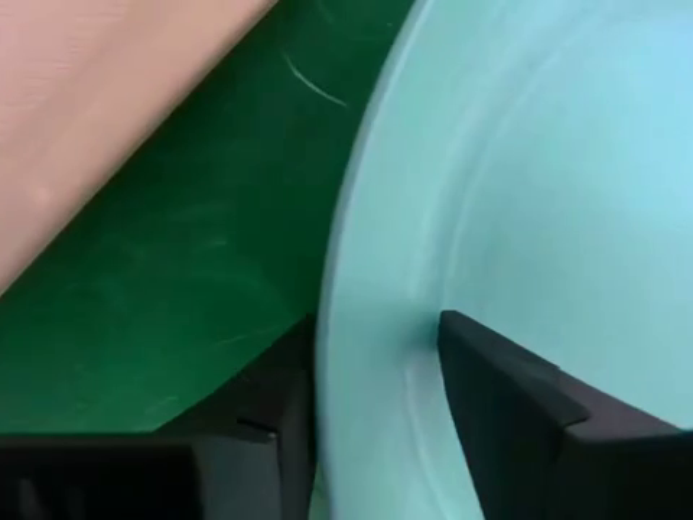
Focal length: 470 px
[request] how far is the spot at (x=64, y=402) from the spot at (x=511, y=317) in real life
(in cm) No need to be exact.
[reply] 10 centimeters
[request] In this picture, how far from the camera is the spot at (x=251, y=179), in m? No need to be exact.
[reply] 0.10 meters
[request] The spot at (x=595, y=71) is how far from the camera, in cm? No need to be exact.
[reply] 11 centimeters
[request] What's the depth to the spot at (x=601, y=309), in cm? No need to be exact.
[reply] 11 centimeters
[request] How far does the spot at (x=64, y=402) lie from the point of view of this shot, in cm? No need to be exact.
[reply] 10 centimeters
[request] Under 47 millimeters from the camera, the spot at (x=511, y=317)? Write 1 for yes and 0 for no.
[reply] 0
